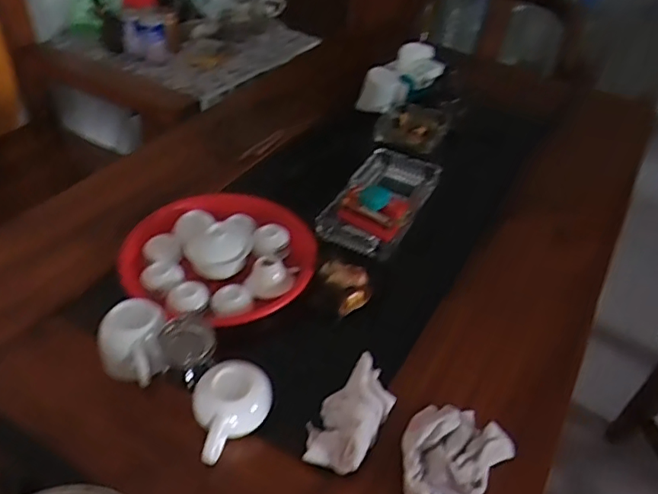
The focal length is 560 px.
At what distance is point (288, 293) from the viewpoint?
714mm

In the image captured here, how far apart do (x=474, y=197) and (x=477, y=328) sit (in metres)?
0.555

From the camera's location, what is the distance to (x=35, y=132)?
5.000 feet

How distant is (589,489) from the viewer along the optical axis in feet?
4.185

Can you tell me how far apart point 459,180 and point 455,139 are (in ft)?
0.431

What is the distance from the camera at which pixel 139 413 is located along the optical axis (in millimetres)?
581

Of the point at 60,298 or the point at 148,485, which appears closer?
the point at 148,485

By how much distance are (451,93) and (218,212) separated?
0.535 meters

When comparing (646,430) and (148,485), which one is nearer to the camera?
(148,485)

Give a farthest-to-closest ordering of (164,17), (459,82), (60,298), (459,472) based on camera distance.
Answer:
(164,17) → (459,82) → (60,298) → (459,472)

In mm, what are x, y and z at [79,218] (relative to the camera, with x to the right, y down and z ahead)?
(-354, -41, 794)

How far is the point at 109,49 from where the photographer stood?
1620 millimetres

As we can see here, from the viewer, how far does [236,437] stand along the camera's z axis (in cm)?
56.7

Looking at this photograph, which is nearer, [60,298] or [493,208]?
[60,298]

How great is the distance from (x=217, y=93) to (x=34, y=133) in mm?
515

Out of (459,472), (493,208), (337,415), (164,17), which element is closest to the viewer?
(459,472)

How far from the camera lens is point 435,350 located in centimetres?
77.1

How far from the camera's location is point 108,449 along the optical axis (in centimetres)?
55.2

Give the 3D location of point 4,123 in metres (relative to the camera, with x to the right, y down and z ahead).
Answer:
(-0.874, -0.334, 1.510)

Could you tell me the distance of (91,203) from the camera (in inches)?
33.26

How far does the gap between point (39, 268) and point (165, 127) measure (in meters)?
0.590

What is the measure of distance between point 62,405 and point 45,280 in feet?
0.656

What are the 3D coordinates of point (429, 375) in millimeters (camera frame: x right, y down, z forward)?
(140, 178, 778)
